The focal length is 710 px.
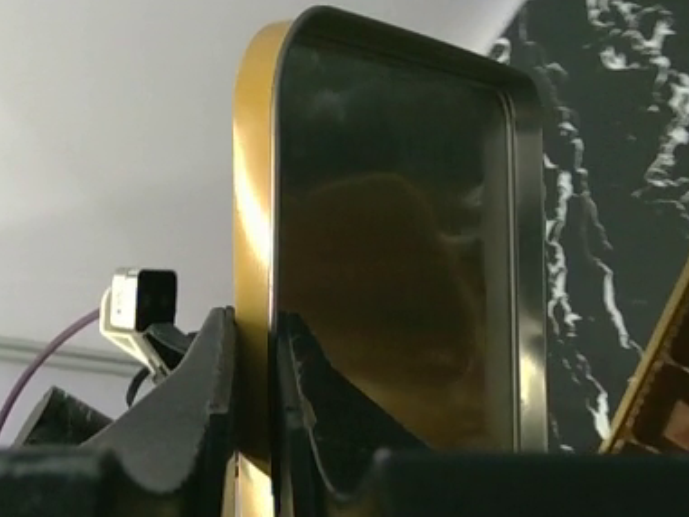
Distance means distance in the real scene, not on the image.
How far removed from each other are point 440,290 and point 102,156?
65.4cm

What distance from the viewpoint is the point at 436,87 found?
0.613ft

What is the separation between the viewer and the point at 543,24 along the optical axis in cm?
57.0

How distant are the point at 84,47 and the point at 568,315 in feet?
1.58

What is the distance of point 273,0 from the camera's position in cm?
61.6

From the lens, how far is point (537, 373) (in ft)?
0.68

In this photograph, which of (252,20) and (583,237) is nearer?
(583,237)

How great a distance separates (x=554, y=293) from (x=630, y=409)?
17.2 cm

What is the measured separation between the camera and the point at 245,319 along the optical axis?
12.8 centimetres

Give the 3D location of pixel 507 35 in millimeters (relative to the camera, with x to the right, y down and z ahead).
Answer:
(139, -193, 622)

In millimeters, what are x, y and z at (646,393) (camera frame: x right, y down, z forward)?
(135, 60, 336)

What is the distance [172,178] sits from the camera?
2.616 ft

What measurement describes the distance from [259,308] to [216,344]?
1.3cm

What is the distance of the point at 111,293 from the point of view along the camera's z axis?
45.1cm

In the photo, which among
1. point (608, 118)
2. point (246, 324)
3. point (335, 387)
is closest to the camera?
point (335, 387)

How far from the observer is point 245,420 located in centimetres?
12.8

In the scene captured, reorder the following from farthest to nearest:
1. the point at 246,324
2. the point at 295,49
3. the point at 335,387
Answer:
the point at 295,49 → the point at 246,324 → the point at 335,387

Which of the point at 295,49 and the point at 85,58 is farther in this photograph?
the point at 85,58

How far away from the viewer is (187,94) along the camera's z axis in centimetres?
69.8

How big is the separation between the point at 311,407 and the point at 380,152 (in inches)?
3.75

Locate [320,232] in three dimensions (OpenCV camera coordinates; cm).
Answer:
(-0.6, -0.6, 16.3)

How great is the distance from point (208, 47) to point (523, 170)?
511 millimetres

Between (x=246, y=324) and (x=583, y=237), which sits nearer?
(x=246, y=324)
